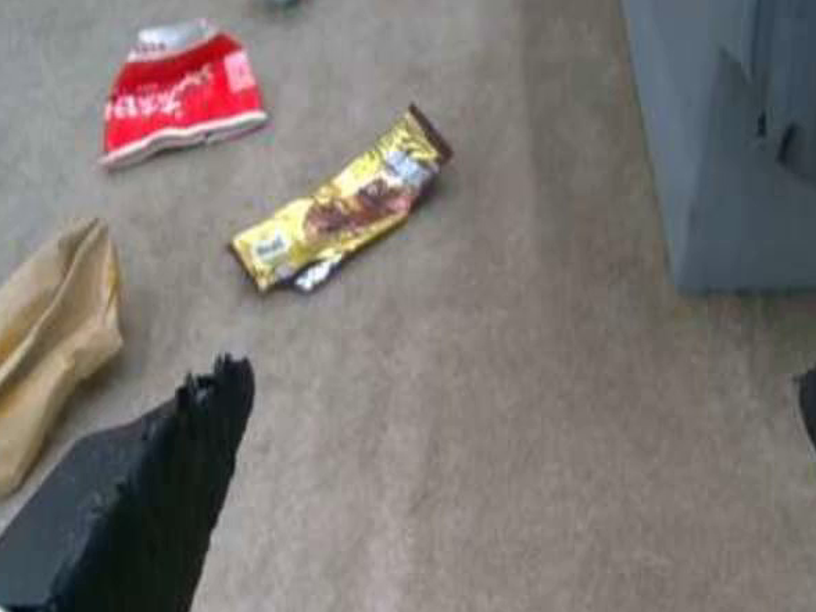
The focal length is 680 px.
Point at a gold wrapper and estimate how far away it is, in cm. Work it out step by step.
Pixel: (310, 236)
Edges: (252, 278), (442, 138)
Size in the image = √((442 − 252)² + (278 − 138)²) = 236 px
Actual size ≈ 19.7 cm
Depth = focal length × actual size ÷ size in the image = 680 × 19.7 ÷ 236 = 56.8 cm
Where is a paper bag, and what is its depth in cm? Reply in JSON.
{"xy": [46, 330], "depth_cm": 50.5}
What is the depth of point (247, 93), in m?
0.704
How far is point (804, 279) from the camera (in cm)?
52.4
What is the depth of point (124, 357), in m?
0.560
